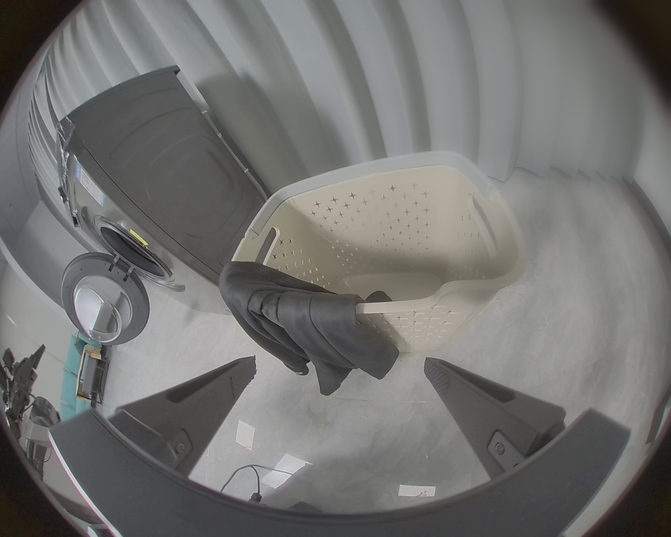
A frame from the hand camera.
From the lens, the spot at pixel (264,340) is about 11 inches away.
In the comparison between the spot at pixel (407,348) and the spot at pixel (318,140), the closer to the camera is the spot at pixel (407,348).
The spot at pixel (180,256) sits 14 inches from the camera.
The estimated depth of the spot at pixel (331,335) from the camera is 8 inches.
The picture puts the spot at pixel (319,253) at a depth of 19 inches.
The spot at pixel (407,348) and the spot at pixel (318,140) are 30 inches apart.
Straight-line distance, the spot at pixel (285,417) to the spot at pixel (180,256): 20 inches.
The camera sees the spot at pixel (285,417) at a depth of 16 inches.
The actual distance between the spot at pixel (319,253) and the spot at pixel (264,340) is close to 11 inches.
